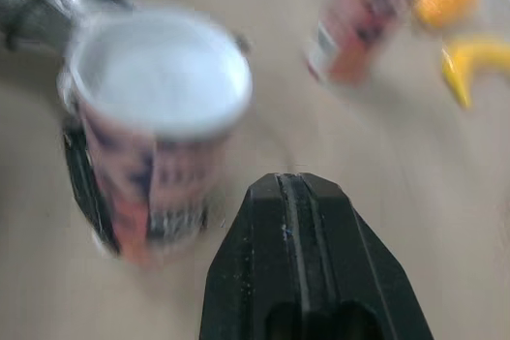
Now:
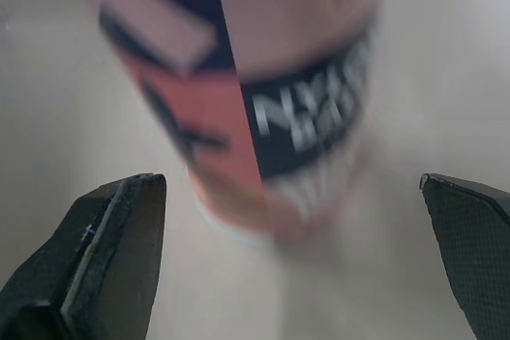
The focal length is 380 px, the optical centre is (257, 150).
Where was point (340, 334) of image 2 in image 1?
[164, 303]
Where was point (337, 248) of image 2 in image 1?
[176, 261]
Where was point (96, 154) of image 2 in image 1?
[48, 175]
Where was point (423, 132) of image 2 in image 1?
hidden
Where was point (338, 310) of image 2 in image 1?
[167, 292]
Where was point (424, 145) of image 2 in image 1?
hidden
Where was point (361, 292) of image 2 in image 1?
[181, 285]
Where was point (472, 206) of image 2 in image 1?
on the gripper
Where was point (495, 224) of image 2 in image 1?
on the gripper
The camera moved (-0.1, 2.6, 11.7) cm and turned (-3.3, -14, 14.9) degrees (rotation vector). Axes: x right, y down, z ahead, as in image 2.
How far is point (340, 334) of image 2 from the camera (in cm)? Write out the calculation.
In image 1: (164, 303)
Lens distortion: small
Without the rotation = (164, 303) rotated by (3.3, 14, -14.9) degrees = (296, 282)
Parallax in y = 282 - 334 = -52 px
Pixels from centre = 282 - 150 = 132 px
Depth = (focal length * move down - pixels from centre * move ahead) / parallax = (380 * 2.6 - 132 * 11.7) / (-52) = (988 - 1544.4) / (-52) = -556.4 / (-52) = 10.7 cm
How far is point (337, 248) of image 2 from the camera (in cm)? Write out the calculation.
In image 1: (176, 261)
Lens distortion: small
Without the rotation = (176, 261) rotated by (3.3, 14, -14.9) degrees = (297, 241)
Parallax in x = 297 - 337 = -40 px
Pixels from centre = 297 - 257 = 40 px
Depth = (focal length * move right - pixels from centre * move ahead) / parallax = (380 * (-0.1) - 40 * 11.7) / (-40) = (-38 - 468) / (-40) = -506 / (-40) = 12.7 cm
